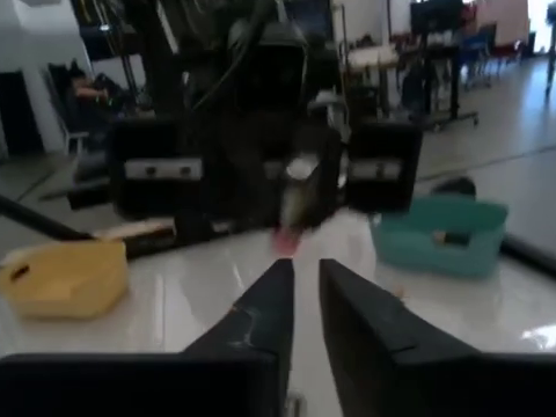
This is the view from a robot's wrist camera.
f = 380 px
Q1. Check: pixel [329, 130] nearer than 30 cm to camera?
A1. yes

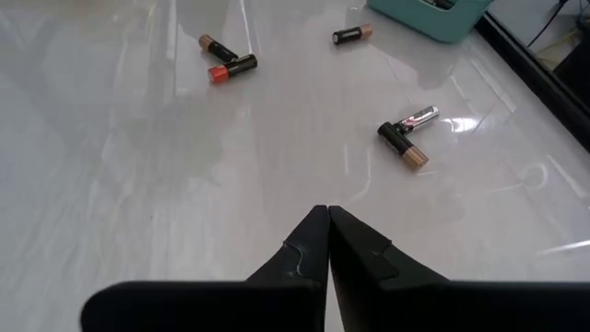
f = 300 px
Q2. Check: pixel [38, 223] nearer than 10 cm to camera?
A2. no

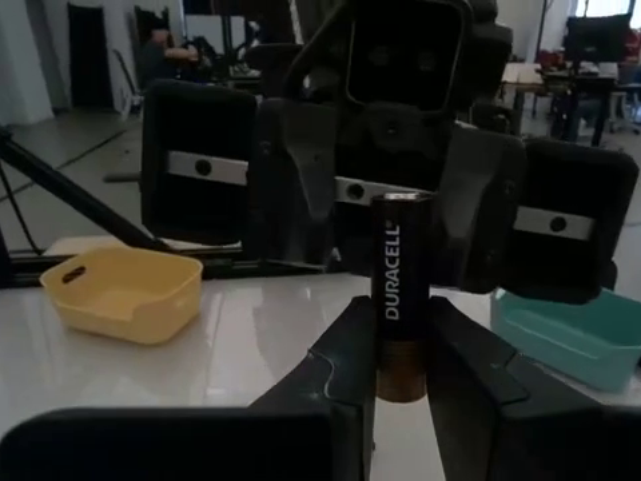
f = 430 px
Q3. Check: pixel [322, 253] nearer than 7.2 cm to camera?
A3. no

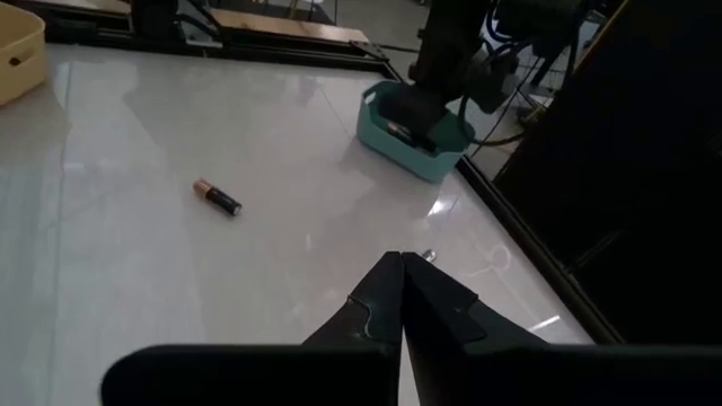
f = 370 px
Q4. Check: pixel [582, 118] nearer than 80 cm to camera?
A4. no

